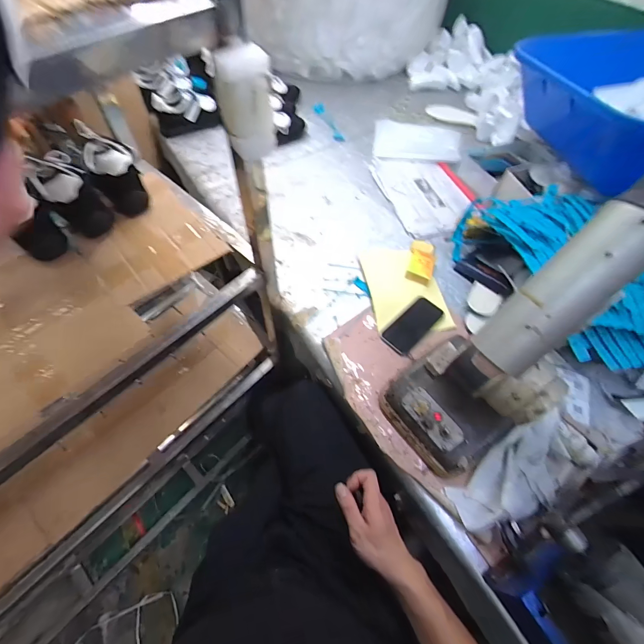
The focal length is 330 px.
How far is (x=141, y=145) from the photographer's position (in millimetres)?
1104

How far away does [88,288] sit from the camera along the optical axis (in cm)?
56.5

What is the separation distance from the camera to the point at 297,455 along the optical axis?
647mm

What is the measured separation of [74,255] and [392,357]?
2.056ft

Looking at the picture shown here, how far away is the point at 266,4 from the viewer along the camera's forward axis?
110.1 cm

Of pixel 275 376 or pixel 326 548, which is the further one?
pixel 275 376

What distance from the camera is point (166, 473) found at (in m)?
1.143

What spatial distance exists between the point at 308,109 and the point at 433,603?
4.485ft

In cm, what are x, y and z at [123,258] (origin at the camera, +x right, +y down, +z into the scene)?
(-35.6, -11.4, 59.6)

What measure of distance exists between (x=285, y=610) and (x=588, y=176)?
96.8 centimetres

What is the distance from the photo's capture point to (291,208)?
2.958 ft

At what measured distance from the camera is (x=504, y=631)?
1.601ft

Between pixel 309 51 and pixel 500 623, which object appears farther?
pixel 309 51

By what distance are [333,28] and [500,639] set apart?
160.0cm

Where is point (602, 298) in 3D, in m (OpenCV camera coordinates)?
(0.231, -0.019, 0.274)

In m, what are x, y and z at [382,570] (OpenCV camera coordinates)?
(0.078, 0.320, 0.429)

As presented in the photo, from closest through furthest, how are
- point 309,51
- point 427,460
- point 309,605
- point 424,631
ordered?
point 424,631, point 309,605, point 427,460, point 309,51

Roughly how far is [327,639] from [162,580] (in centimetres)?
87.1

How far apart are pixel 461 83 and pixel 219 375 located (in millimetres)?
1408

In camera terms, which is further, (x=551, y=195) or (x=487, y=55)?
(x=487, y=55)

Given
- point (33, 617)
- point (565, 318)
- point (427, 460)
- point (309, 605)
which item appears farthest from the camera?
point (33, 617)

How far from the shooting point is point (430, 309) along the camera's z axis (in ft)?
2.434

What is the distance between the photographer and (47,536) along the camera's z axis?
27.50 inches
